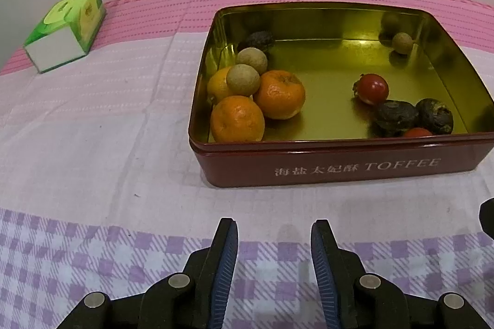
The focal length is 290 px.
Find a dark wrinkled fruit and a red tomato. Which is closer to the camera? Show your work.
Dark wrinkled fruit: pixel (434, 116), depth ≈ 20.5 cm
Red tomato: pixel (372, 90), depth ≈ 22.6 cm
Depths: 20.5 < 22.6
Answer: dark wrinkled fruit
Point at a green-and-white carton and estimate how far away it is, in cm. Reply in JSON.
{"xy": [63, 36], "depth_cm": 29.0}
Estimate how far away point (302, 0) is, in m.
0.360
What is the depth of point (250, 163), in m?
0.180
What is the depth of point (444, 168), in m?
0.195
